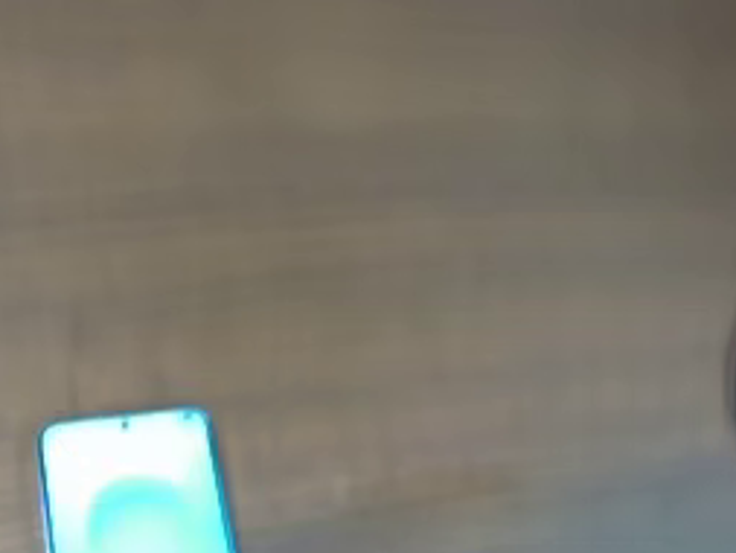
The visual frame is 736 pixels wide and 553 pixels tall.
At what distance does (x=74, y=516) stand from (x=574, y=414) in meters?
0.238

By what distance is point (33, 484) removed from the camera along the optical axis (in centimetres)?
35.8

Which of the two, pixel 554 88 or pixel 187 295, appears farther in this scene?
pixel 554 88

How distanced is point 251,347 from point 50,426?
0.309ft

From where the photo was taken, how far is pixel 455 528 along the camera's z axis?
40.7cm

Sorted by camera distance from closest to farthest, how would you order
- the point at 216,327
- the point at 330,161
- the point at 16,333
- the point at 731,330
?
the point at 16,333, the point at 216,327, the point at 330,161, the point at 731,330

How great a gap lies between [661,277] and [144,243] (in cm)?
27.6

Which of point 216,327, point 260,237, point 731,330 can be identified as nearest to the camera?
point 216,327

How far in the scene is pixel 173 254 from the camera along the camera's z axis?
429 mm

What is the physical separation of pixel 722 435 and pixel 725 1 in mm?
330

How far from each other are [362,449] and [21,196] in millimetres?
190

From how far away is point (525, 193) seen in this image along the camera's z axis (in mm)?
517

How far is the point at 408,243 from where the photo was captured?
47.6 centimetres

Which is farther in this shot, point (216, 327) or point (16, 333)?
point (216, 327)

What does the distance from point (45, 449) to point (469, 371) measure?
198 millimetres

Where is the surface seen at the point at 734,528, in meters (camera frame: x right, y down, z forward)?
(0.175, 0.121, 0.455)

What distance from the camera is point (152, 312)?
41.2 centimetres

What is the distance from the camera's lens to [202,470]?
374 mm

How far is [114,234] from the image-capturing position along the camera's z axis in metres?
0.424

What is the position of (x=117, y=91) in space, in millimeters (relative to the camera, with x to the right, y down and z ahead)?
(-124, -91, 465)

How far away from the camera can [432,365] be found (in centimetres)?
44.5

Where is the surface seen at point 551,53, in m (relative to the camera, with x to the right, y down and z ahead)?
(0.108, -0.133, 0.580)

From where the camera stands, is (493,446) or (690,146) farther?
(690,146)
